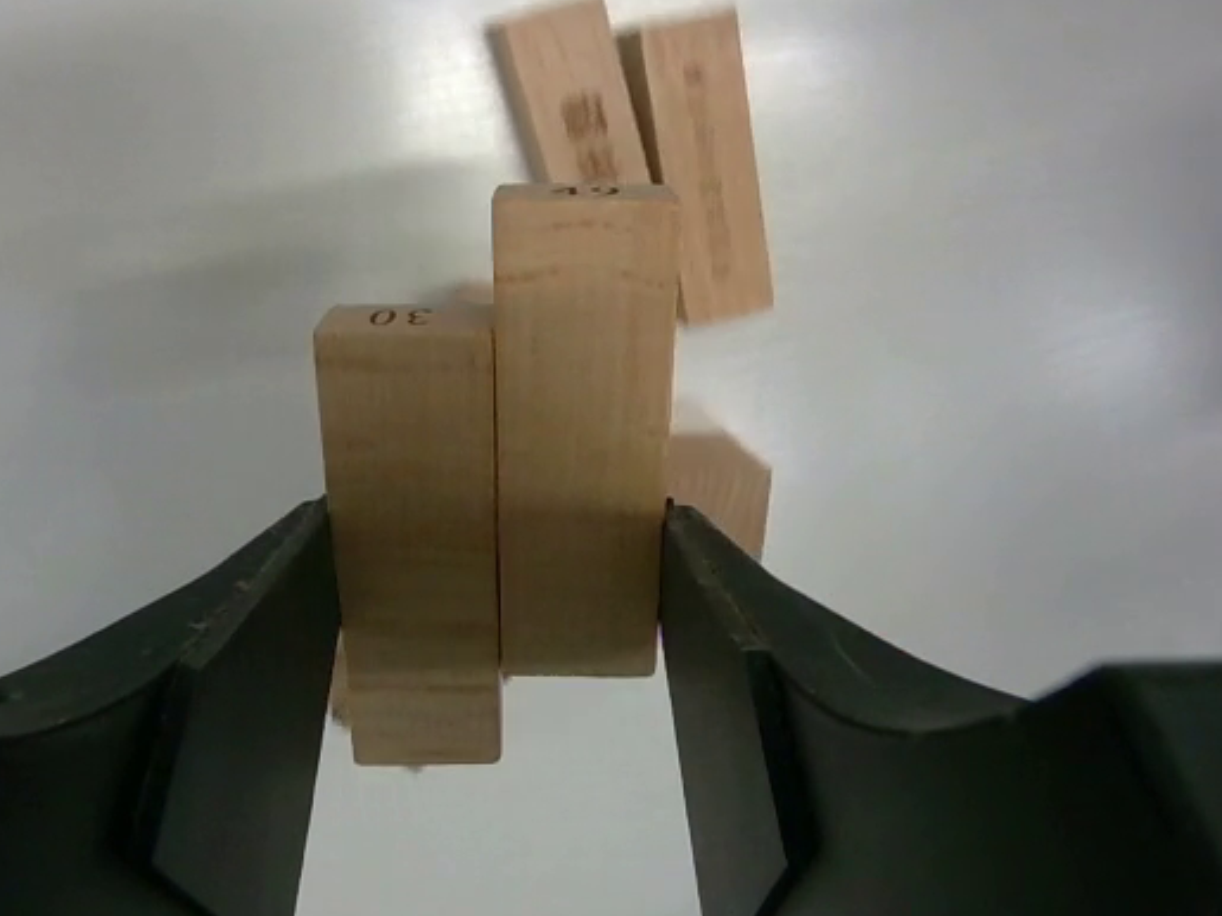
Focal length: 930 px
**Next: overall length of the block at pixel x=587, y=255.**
7 cm

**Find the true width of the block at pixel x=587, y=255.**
2 cm

